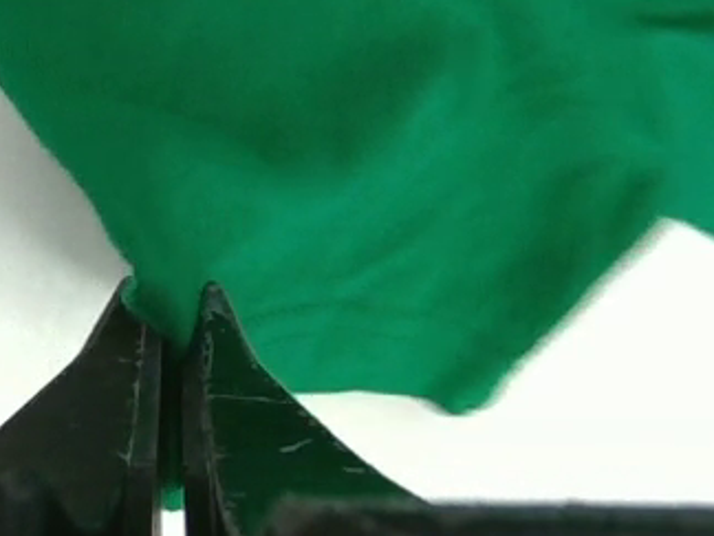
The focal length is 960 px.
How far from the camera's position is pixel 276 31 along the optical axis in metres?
0.175

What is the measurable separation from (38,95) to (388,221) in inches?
3.18

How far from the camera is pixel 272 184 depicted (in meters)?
0.183

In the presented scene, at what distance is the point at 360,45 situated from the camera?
0.184 metres

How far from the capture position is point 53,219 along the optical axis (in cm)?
17.1

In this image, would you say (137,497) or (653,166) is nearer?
(137,497)

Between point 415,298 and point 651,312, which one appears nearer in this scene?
point 415,298

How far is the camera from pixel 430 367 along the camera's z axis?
235mm

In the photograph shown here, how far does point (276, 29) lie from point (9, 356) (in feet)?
0.267

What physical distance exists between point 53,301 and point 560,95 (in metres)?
0.117

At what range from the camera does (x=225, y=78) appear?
0.174m

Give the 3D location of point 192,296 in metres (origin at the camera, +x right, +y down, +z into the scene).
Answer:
(-0.023, 0.004, 0.134)

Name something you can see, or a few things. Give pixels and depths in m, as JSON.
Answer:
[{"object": "cloth", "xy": [455, 7], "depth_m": 0.192}]

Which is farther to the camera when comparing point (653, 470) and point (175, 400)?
point (653, 470)

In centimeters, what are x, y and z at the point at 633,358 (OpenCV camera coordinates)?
(7.2, 2.3, 27.8)

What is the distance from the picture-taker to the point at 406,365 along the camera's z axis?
9.10 inches

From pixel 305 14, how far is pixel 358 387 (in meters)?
0.090

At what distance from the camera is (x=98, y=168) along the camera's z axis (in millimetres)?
166
